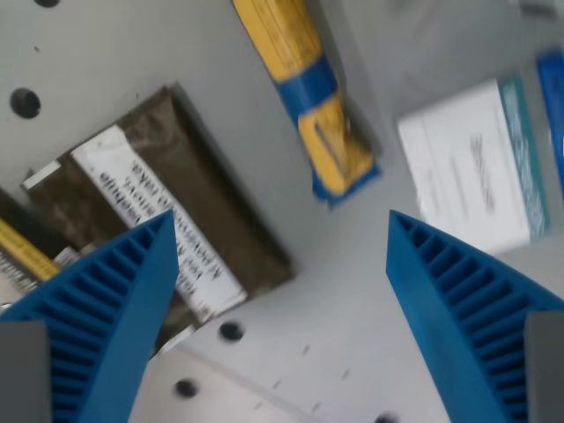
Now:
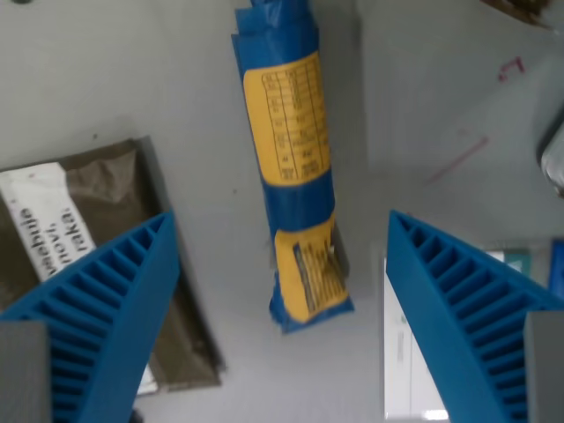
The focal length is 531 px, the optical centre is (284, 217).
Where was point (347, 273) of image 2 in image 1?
[370, 147]
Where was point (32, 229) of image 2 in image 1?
[112, 189]
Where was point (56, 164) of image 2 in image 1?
[115, 126]
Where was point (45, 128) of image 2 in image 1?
[98, 102]
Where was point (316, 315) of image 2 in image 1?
[352, 184]
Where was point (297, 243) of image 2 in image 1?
[316, 122]
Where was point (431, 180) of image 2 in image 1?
[413, 41]
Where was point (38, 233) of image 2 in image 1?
[118, 190]
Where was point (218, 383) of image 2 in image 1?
[293, 277]
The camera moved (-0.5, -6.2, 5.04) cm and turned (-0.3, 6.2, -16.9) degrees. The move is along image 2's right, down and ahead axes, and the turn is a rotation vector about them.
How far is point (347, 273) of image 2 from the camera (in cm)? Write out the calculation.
Match in image 1: (370, 147)
Lens distortion: small
Without the rotation = (370, 147) rotated by (0.3, -6.2, 16.9) degrees = (329, 164)
Shift in y = 164 - 273 = -109 px
Pixels from centre = 164 - 217 = -53 px
Depth = (focal length * move down - pixels from centre * move ahead) / shift = (531 * (-6.2) - (-53) * 5.04) / (-109) = (-3292.2 - (-267.12)) / (-109) = -3025.08 / (-109) = 27.8 cm
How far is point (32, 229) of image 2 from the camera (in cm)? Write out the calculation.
Match in image 1: (112, 189)
Lens distortion: small
Without the rotation = (112, 189) rotated by (0.3, -6.2, 16.9) degrees = (64, 126)
Shift in y = 126 - 229 = -103 px
Pixels from centre = 126 - 217 = -91 px
Depth = (focal length * move down - pixels from centre * move ahead) / shift = (531 * (-6.2) - (-91) * 5.04) / (-103) = (-3292.2 - (-458.64)) / (-103) = -2833.56 / (-103) = 27.5 cm
